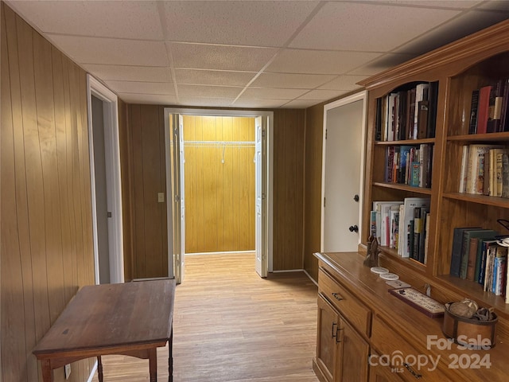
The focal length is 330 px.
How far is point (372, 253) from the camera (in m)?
2.104
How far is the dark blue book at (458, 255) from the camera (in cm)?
162.3
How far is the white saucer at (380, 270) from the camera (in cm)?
200.6
